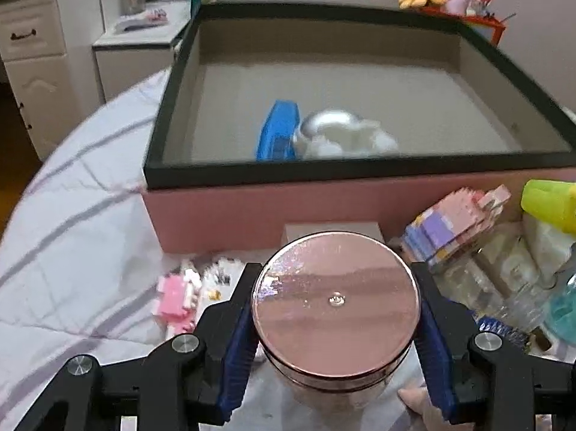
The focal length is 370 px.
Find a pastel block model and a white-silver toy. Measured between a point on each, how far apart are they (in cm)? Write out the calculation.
Pastel block model: pixel (455, 221), depth ≈ 16.3 cm
White-silver toy: pixel (341, 137), depth ≈ 18.2 cm
Gap in the image plane ≈ 6.6 cm
Depth gap = 18.2 - 16.3 = 1.9 cm
Distance = √(gap in the image plane² + depth gap²) = √(6.6² + 1.9²) = 6.9 cm
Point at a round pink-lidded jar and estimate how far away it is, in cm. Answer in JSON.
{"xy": [337, 307], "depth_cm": 9.0}
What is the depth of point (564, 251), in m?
0.174
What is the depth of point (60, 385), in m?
0.053
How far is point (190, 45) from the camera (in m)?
0.264
